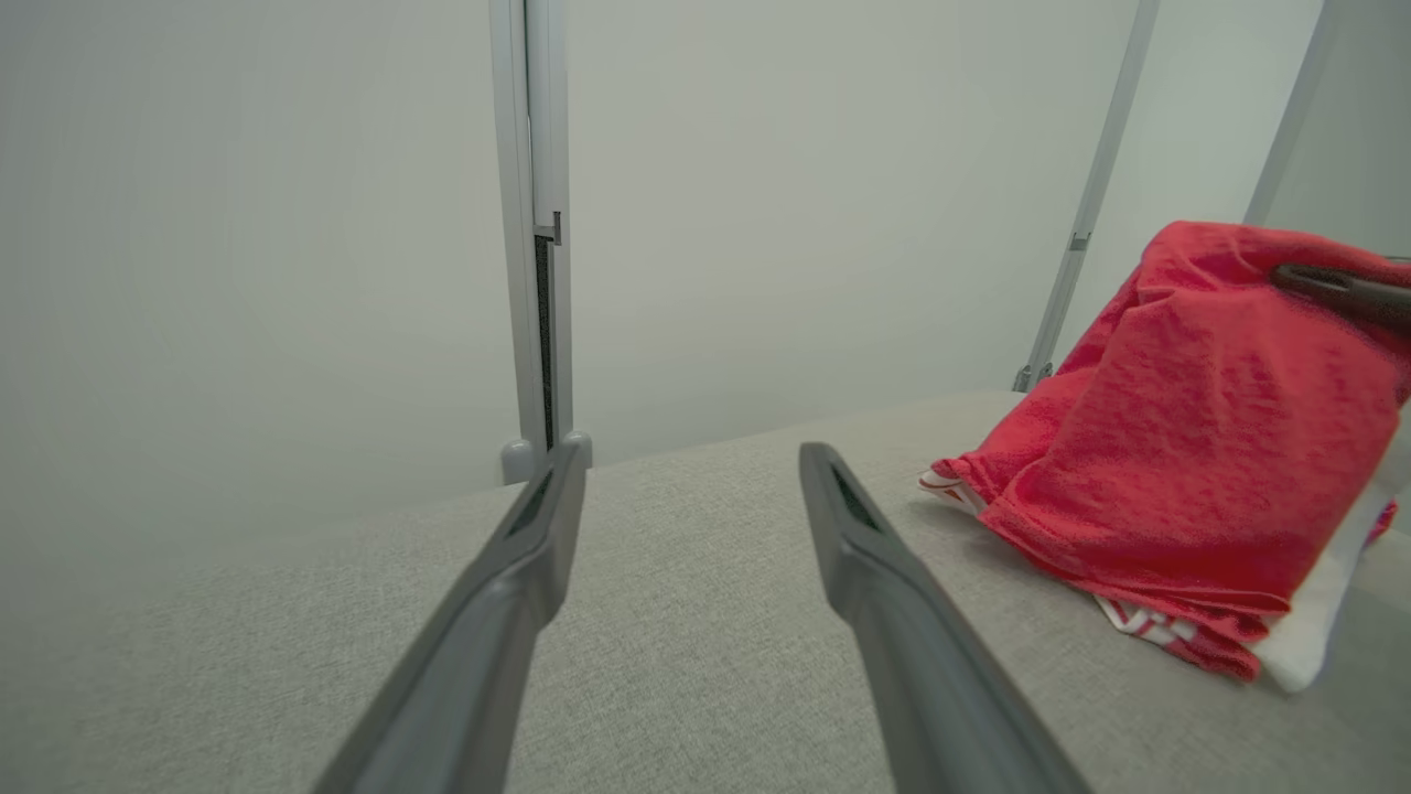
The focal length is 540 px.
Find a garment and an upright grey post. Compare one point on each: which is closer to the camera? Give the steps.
Garment: pixel (1191, 441), depth ≈ 24.3 cm
Upright grey post: pixel (534, 222), depth ≈ 56.4 cm
Compare the depths: 24.3 < 56.4
Closer: garment
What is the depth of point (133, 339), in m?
0.42
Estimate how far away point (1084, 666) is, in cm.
23.3
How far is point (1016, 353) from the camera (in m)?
1.08
